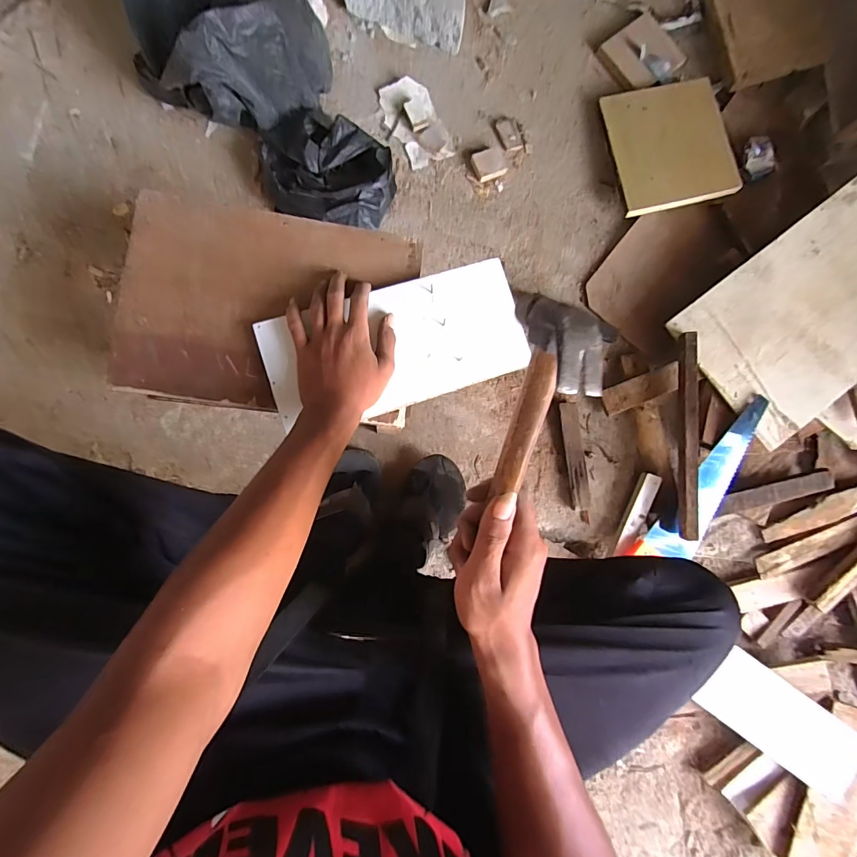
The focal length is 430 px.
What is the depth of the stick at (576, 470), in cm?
72.4
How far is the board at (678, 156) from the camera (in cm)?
75.2
